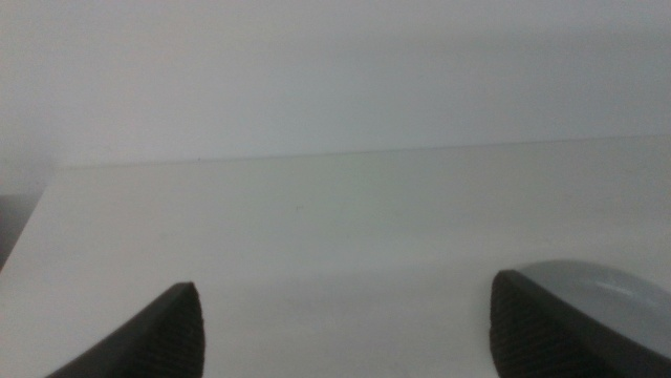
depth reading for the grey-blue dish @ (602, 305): 42.5cm
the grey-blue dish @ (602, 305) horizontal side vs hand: right
